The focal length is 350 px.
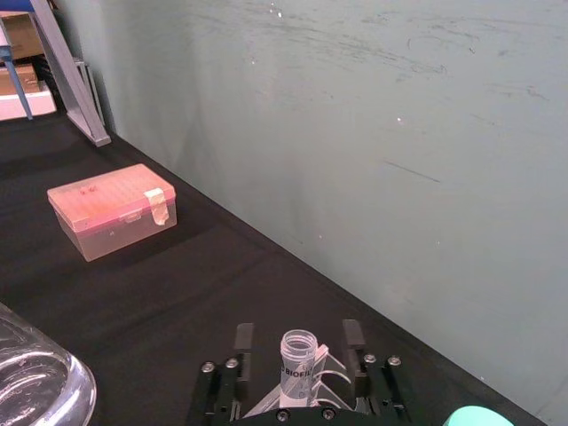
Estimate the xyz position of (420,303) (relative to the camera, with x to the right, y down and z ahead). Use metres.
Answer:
(0.293, 0.192, 0.745)

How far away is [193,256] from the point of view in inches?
15.46

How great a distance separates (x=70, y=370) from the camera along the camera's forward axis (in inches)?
9.46

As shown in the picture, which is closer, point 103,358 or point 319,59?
point 103,358

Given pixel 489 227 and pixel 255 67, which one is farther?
pixel 255 67

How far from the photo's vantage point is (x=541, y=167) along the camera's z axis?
1.627 ft

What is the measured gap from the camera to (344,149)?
729mm

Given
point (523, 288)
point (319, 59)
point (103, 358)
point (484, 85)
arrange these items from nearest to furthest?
point (103, 358) → point (484, 85) → point (523, 288) → point (319, 59)

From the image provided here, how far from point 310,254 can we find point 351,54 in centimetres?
50.6

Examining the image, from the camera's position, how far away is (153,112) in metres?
1.244

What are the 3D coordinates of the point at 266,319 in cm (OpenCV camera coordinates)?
(-1.5, 10.0, 32.8)

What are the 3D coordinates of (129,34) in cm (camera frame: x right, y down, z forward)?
(-51.1, -59.6, 114.9)

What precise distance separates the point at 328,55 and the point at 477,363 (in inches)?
26.80

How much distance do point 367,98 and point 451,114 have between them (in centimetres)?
15.5

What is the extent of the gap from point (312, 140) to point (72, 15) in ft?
4.220

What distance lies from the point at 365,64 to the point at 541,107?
28.5 centimetres

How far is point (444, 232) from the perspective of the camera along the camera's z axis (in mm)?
641

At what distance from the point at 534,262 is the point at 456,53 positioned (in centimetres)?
34.8

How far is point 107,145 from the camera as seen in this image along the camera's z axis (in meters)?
0.598

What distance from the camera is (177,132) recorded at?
3.898ft

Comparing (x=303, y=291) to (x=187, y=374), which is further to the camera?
(x=303, y=291)

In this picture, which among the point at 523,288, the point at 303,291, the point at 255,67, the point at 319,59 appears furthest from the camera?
the point at 255,67

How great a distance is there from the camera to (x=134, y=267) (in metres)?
0.374
